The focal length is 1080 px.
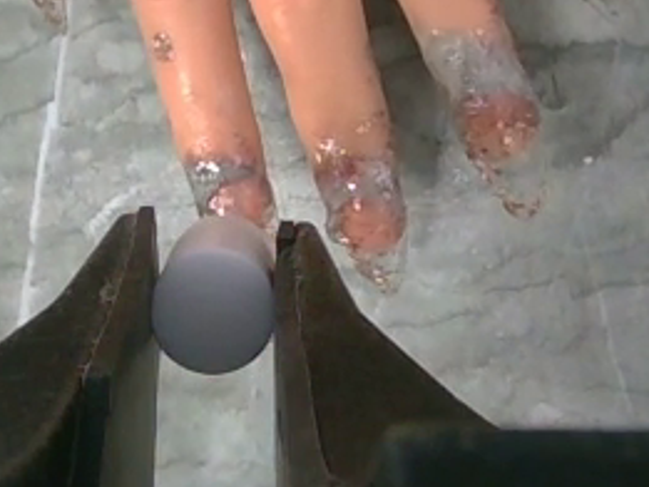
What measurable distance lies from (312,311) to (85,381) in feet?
0.083

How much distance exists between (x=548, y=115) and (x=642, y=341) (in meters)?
0.045

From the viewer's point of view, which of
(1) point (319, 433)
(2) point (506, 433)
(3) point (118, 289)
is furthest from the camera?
(3) point (118, 289)

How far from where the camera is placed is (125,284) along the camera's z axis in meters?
0.115

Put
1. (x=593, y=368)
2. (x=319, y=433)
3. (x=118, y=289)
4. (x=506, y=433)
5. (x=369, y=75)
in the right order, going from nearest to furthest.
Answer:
(x=506, y=433), (x=319, y=433), (x=118, y=289), (x=369, y=75), (x=593, y=368)

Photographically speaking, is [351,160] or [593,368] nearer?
[351,160]

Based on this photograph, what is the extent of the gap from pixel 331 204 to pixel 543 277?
0.142ft

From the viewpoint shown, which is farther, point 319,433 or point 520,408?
point 520,408

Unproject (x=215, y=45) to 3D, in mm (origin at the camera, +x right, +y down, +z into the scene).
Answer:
(-18, -32, 174)

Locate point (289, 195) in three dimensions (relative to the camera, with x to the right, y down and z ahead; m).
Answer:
(-0.007, -0.010, 0.207)

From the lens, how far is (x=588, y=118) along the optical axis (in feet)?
0.608

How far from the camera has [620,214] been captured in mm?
191

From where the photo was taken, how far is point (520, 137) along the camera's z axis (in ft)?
0.557

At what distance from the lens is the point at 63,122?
8.50 inches

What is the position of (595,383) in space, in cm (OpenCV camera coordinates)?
(4.9, 2.5, 20.6)

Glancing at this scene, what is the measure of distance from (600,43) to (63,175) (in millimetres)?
110

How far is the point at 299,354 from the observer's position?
0.096 m

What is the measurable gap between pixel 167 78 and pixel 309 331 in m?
0.086

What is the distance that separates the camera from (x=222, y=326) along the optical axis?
13.1 centimetres

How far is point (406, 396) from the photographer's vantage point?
87 millimetres

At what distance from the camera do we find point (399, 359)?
0.095m

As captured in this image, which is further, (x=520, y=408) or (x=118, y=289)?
(x=520, y=408)

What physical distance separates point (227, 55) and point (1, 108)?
0.067 meters
